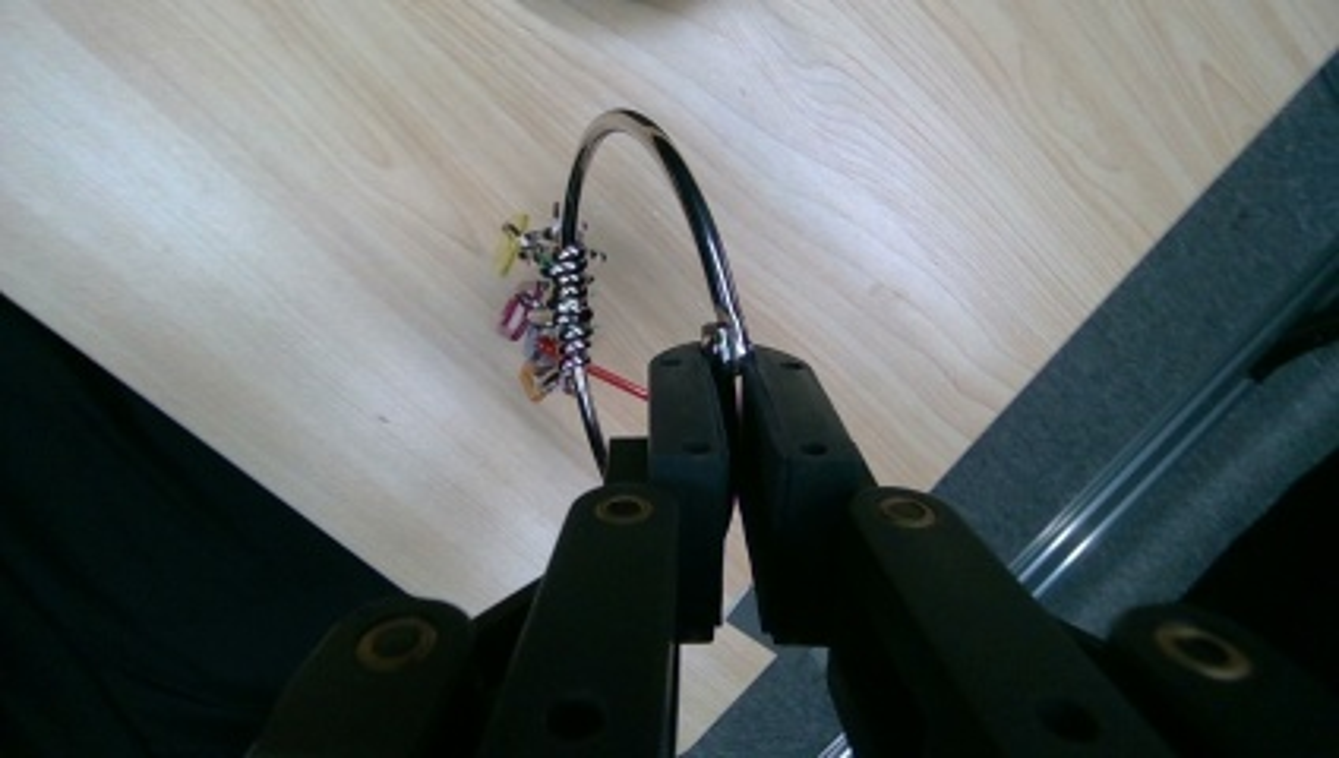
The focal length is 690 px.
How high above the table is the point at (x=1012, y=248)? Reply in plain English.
It's 0.0cm up.
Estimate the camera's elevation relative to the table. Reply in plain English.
The camera is at 29.7cm.
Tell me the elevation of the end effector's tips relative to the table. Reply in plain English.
The tips are 19.0cm up.
